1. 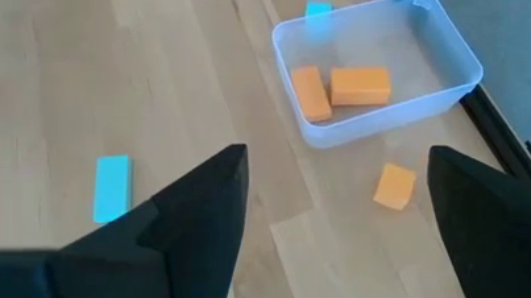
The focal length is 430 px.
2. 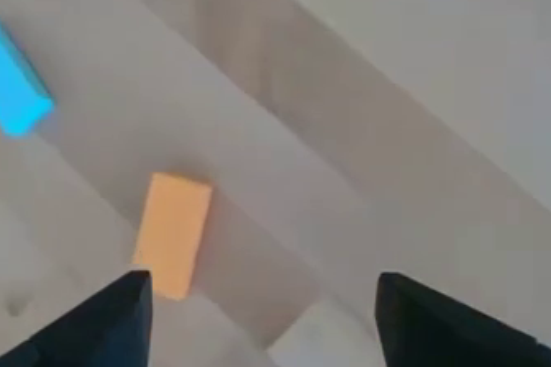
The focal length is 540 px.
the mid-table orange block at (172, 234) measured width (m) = 0.03
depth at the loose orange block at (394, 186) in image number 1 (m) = 0.40
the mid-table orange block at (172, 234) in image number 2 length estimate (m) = 0.06
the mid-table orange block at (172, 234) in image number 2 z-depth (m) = 0.27
